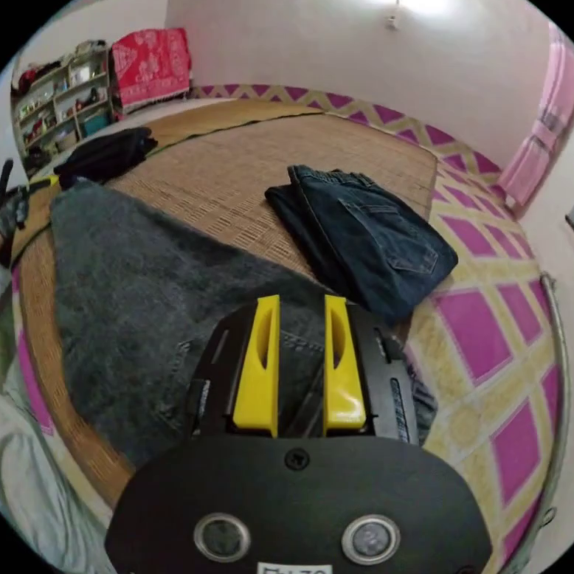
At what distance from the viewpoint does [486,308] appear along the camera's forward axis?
28.6 cm

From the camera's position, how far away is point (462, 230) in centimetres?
43.8

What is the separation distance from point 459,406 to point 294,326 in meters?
0.246

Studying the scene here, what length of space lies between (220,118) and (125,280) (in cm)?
99.2

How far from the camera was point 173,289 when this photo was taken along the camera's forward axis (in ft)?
0.805

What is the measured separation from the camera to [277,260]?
0.295 meters

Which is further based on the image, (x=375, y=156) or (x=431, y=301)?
(x=375, y=156)

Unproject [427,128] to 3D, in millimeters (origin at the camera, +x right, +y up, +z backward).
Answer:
(846, 1006, -903)

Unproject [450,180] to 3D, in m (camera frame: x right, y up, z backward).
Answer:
(0.722, 0.496, -0.696)

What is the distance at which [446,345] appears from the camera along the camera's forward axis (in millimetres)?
238

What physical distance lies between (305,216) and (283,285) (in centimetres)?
14.8

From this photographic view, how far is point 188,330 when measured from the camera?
0.216 meters

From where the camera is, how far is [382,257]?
0.833 feet

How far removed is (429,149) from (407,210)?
1.170 meters

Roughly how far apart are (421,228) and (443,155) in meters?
1.203

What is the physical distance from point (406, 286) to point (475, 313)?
18.9 centimetres

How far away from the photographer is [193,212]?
352mm

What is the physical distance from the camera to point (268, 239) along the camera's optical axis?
320mm

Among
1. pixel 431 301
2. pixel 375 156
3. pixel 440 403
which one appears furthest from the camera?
pixel 375 156

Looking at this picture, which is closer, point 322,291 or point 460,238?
point 322,291

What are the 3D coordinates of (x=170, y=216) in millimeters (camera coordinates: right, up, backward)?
(-209, 127, -333)

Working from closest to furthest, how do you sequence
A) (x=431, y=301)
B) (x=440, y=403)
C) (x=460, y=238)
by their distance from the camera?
(x=440, y=403)
(x=431, y=301)
(x=460, y=238)
